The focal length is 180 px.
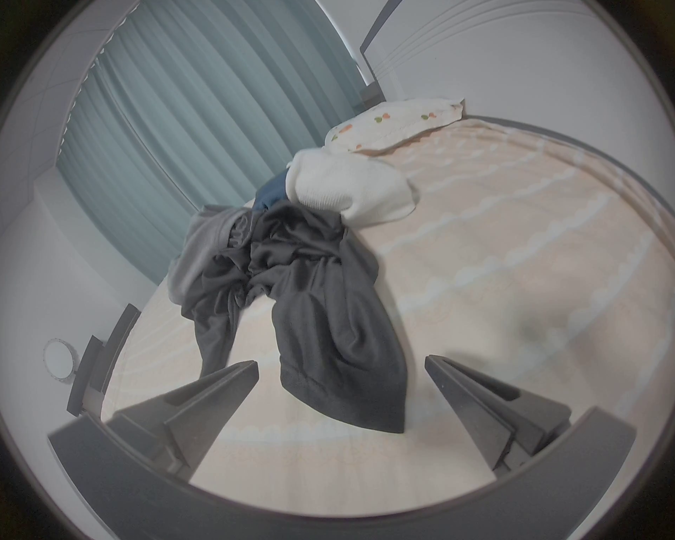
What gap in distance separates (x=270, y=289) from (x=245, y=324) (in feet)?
0.21

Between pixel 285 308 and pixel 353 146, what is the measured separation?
0.45m

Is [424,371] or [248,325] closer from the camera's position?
[424,371]

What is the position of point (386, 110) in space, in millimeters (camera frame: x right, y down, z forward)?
(141, -456, 413)

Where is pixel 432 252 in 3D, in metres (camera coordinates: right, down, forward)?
(0.095, -0.018, 0.169)

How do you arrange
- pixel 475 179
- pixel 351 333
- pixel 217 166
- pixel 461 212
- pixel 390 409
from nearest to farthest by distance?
pixel 390 409 < pixel 351 333 < pixel 461 212 < pixel 475 179 < pixel 217 166

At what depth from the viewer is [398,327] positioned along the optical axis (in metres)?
0.14

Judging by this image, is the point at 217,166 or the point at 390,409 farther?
the point at 217,166

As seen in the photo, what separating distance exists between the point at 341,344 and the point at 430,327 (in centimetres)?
6.9

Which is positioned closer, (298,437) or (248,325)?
(298,437)

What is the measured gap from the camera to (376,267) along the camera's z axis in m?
0.18

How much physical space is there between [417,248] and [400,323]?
3.34 inches

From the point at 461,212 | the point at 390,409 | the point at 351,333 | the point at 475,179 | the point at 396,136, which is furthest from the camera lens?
the point at 396,136

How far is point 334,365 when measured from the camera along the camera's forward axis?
12.4cm

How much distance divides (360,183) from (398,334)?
172 millimetres

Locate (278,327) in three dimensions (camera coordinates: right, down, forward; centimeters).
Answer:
(-5.6, 5.5, 16.5)

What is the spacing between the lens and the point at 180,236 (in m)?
1.55

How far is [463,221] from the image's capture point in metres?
0.17

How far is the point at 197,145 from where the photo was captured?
103.5cm

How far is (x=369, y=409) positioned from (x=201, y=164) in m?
1.81

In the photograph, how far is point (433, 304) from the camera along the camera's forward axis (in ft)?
0.44

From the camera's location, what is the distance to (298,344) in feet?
0.49

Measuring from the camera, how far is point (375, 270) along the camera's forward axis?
0.17m
